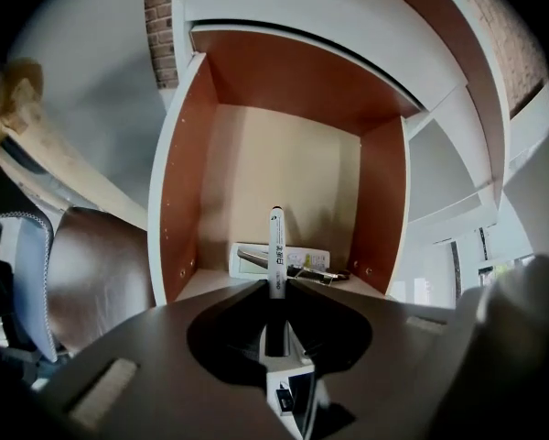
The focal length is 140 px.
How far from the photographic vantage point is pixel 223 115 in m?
0.171

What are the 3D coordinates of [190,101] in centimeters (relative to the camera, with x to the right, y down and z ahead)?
(-8.4, -11.8, 9.9)

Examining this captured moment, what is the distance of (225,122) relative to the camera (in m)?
0.174

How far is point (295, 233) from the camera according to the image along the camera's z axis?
0.667 feet

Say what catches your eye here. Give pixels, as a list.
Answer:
- white marker pen [276,246]
- flat white box [238,267]
- open drawer [186,212]

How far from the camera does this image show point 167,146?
0.091 m

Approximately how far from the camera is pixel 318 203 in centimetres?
20.6

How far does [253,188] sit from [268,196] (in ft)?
0.078

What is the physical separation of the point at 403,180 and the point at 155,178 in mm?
281

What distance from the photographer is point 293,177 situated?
19.7cm

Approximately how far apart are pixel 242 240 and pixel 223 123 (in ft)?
0.577

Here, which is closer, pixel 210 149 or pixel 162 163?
pixel 162 163

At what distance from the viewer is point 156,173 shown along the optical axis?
0.092m

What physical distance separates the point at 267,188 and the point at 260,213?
3.7cm

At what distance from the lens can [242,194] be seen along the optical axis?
18.8 centimetres

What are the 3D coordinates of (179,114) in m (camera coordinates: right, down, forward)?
(-0.085, -0.094, 0.091)
